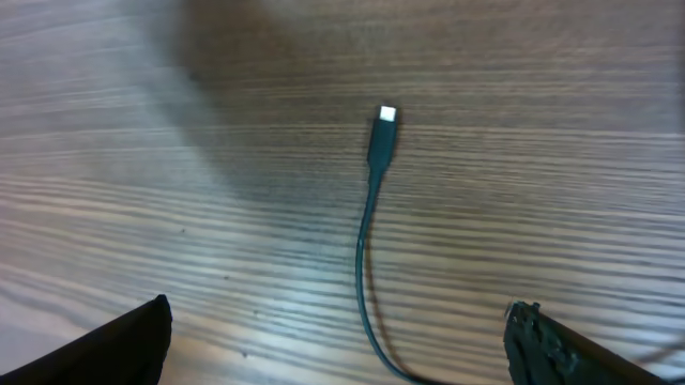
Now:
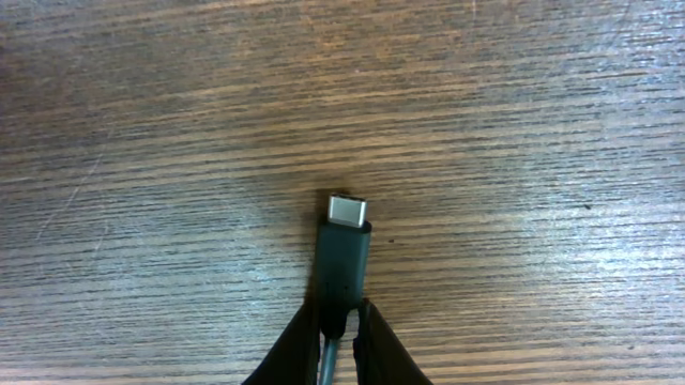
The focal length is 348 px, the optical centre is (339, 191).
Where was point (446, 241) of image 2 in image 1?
[441, 140]
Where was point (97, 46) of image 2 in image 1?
[308, 37]
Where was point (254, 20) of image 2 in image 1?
[368, 30]
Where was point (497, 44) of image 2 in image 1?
[465, 44]
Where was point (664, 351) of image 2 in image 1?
[570, 233]
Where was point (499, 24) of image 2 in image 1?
[466, 36]
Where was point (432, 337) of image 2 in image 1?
[431, 202]
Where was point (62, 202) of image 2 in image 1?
[271, 103]
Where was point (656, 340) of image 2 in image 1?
[564, 223]
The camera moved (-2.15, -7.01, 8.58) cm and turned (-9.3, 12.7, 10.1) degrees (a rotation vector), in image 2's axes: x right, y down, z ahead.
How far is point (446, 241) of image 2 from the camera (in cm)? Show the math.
Match in image 1: (441, 140)
Lens distortion: small
With the camera's turn undone = (441, 140) rotated by (9.3, -12.7, -10.1) degrees = (348, 73)
Disparity in y = 73 − 241 = -168 px
Pixels from centre = 73 − 191 = -118 px
Depth = (focal length × move down − pixels from centre × move ahead) / disparity = (348 × (-7.01) − (-118) × 8.58) / (-168) = (-2439.48 − (-1012.44)) / (-168) = -1427.04 / (-168) = 8.5 cm
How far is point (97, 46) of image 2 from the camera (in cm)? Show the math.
Match in image 1: (308, 37)
Lens distortion: small
With the camera's turn undone = (308, 37) rotated by (9.3, -12.7, -10.1) degrees = (184, -31)
Disparity in x = 184 − 97 = 87 px
Pixels from centre = 184 − 339 = -155 px
Depth = (focal length × move right − pixels from centre × move ahead) / disparity = (348 × (-2.15) − (-155) × 8.58) / 87 = (-748.2 − (-1329.9)) / 87 = 581.7 / 87 = 6.7 cm
